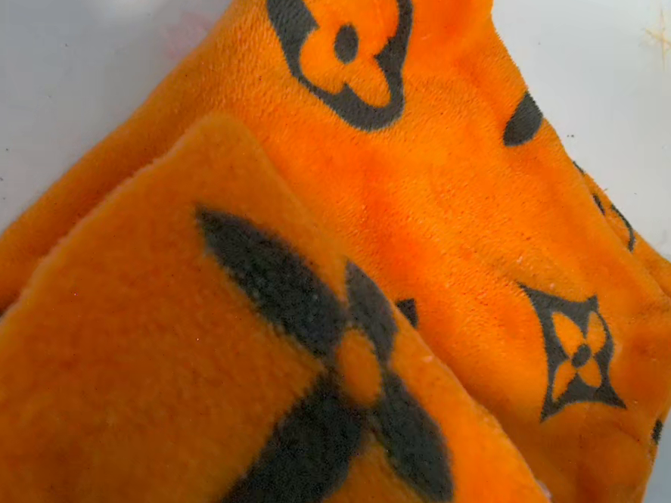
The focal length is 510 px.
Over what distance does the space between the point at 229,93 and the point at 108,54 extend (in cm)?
4.2

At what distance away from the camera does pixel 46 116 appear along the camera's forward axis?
0.132 meters

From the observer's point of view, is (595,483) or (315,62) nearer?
(315,62)

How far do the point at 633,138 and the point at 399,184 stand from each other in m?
0.176

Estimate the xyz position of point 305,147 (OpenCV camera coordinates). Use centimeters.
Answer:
(-0.9, -2.7, 14.3)

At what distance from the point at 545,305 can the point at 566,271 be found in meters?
0.014

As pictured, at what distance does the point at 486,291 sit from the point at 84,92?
5.48 inches

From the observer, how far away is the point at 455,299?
0.561 ft

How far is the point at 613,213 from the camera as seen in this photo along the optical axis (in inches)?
8.62

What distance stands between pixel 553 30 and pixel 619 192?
8.1 centimetres

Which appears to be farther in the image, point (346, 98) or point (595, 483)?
point (595, 483)

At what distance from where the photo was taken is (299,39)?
0.140 m

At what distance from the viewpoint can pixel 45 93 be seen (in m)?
0.132

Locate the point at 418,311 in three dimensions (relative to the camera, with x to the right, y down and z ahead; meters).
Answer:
(0.026, 0.018, 0.163)

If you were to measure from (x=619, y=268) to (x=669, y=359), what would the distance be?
0.043m

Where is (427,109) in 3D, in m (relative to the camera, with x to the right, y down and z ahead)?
(0.030, -0.043, 0.168)

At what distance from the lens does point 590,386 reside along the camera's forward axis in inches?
7.70

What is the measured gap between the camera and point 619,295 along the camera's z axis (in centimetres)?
19.9

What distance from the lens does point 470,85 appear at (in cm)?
17.5

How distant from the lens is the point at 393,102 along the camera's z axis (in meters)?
0.161
